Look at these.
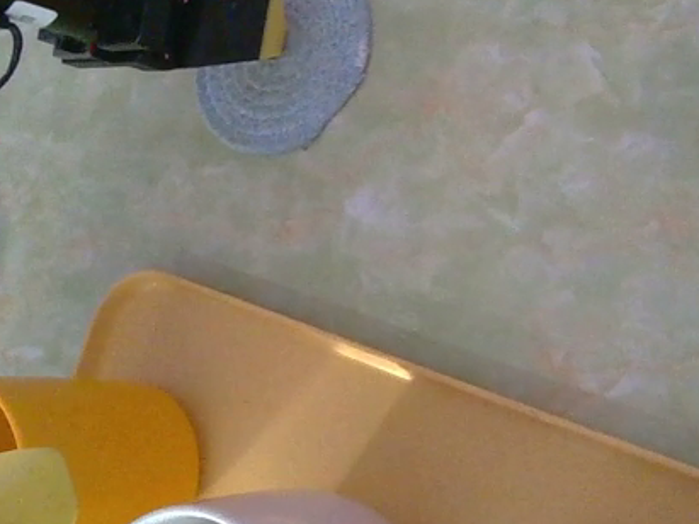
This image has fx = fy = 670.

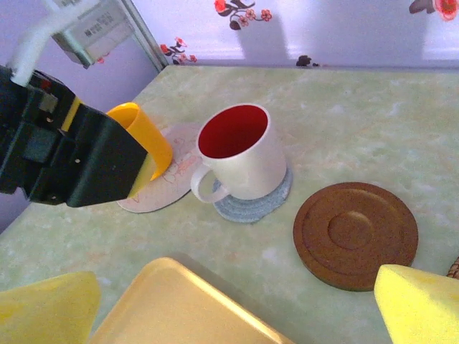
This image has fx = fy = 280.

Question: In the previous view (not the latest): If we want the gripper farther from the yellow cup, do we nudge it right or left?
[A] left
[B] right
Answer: B

